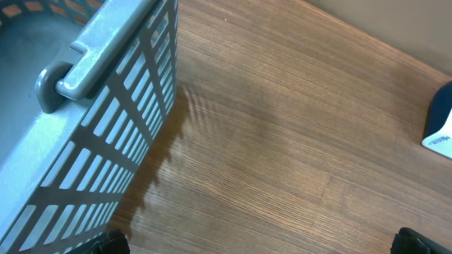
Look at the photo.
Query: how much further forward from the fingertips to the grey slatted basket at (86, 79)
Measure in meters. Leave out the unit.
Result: 0.035
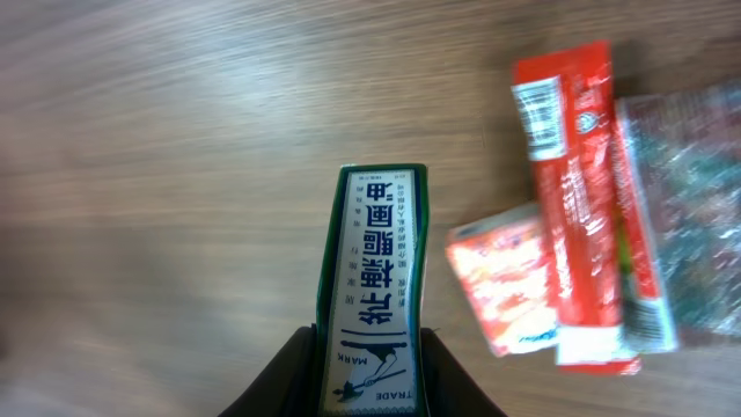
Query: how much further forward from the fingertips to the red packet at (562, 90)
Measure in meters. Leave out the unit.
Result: 0.090
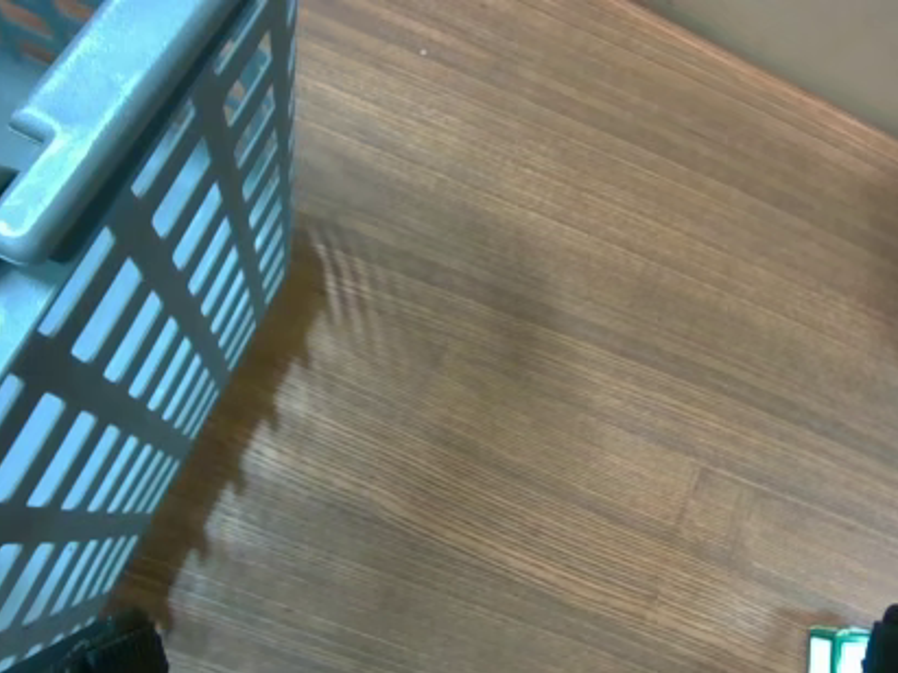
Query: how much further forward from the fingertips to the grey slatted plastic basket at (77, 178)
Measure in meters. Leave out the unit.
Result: 0.040
